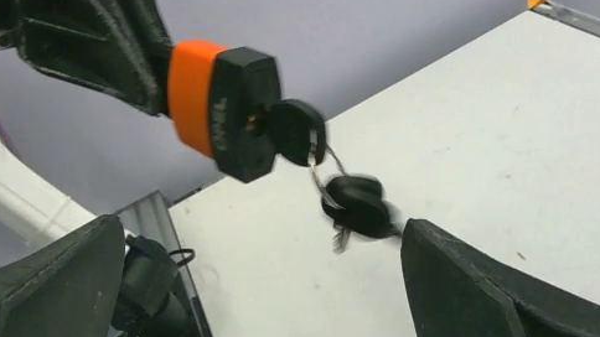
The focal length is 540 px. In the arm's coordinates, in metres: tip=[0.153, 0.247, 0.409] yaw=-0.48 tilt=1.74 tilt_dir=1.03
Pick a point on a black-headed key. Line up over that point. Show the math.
Black-headed key: pixel (295, 130)
Where the gripper would land: below the picture
Gap right in the picture: about 0.011 m
Gap up in the picture: about 0.040 m
Picture right, in the arm's axes = (cos(yaw), sin(yaw)) = (cos(-0.48), sin(-0.48)) = (0.887, -0.462)
Picture up, in the arm's axes = (-sin(yaw), cos(yaw)) = (0.462, 0.887)
Move = gap right * picture right + gap up * picture up = 0.011 * (0.887, -0.462) + 0.040 * (0.462, 0.887) = (0.028, 0.030) m
Target = tip + move = (0.153, 0.247) + (0.028, 0.030) = (0.181, 0.277) m
Distance to move = sqrt(0.028^2 + 0.030^2) = 0.041 m
Lined up already (within 0.02 m)? 0.041 >= 0.02, so no
